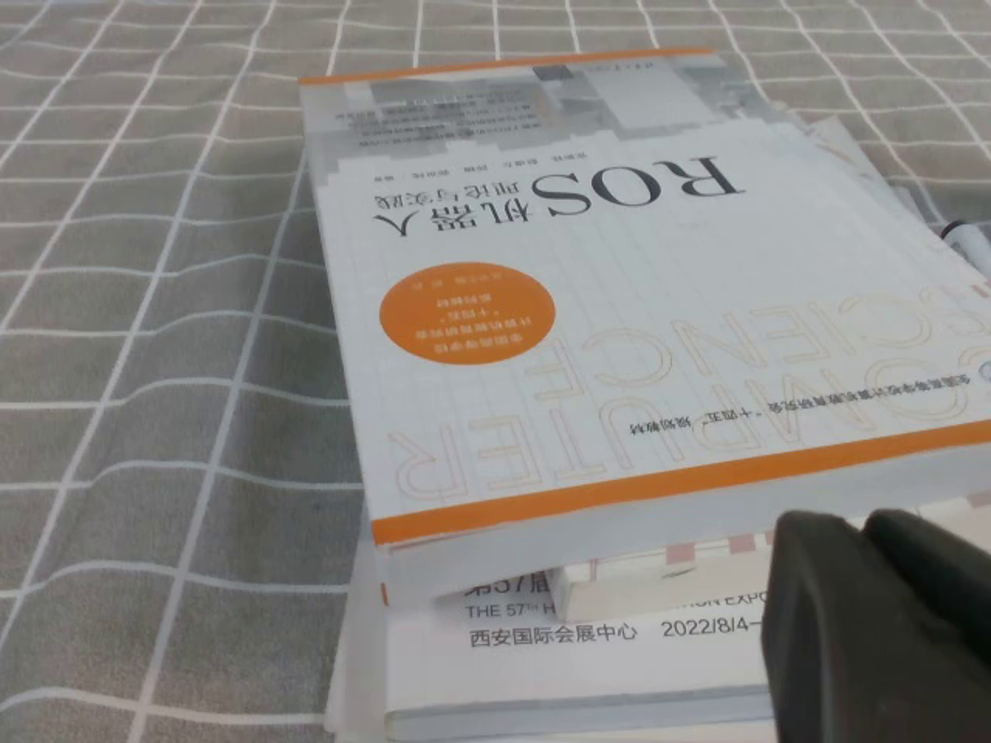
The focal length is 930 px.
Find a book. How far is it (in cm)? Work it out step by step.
Position in the image: (635, 325)
Opposite edges: (341, 345), (942, 243)
Apparent span = √((942 − 341)² + (345 − 243)²) = 610 px
Physical span ≈ 19.2 cm
Depth = focal length × physical span ÷ apparent span = 930 × 19.2 ÷ 610 = 29.3 cm
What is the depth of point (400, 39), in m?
0.577
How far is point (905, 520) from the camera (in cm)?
11.0
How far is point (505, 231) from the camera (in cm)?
30.7
